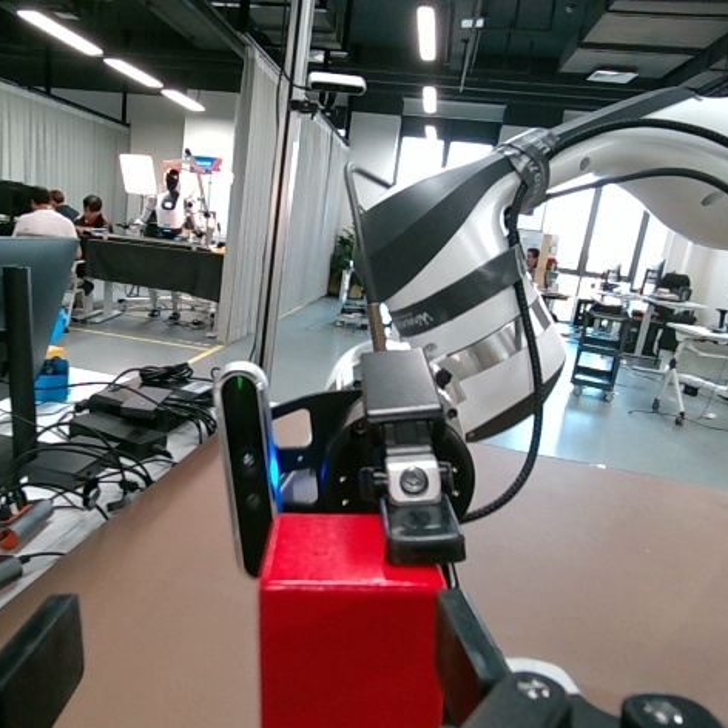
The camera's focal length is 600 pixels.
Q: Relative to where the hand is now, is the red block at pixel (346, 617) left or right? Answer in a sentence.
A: Horizontally, the red block at pixel (346, 617) is offset from the gripper to the right.
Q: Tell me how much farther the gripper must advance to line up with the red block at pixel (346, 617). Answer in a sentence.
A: In the pointing direction, the distance still to close between the jaws and the red block at pixel (346, 617) is 1.8 centimetres.
